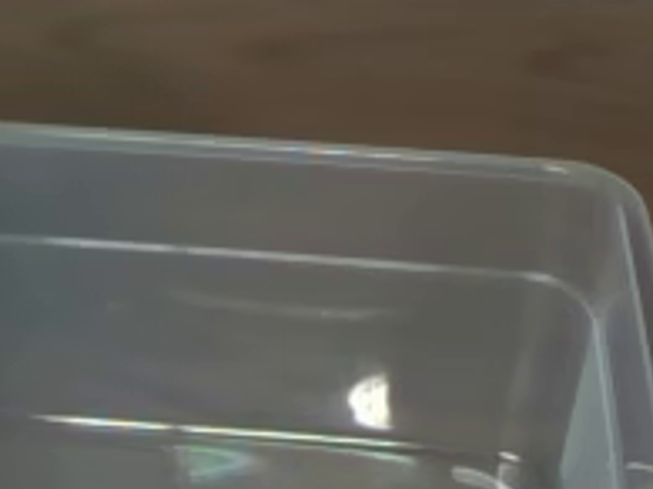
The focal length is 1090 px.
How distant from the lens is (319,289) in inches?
11.52

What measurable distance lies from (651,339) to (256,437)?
0.145 m

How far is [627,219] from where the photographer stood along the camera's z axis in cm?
24.5

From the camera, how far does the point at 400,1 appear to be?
1.862 ft

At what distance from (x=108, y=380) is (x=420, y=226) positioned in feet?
0.349

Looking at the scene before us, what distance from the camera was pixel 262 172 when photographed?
0.896ft

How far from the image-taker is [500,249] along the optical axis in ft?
0.906

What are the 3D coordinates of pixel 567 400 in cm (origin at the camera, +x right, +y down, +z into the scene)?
(6.6, 4.2, 29.6)

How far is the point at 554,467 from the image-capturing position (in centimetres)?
30.8

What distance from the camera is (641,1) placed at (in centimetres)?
56.6

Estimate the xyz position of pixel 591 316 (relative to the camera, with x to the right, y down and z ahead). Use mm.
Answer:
(66, 18, 269)

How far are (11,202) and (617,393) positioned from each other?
6.26 inches

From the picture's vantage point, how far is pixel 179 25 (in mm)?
547

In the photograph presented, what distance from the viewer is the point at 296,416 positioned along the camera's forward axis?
1.058 ft

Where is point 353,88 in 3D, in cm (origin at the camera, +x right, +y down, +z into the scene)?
(1.3, -7.2, 49.5)

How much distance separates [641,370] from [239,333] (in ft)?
0.405
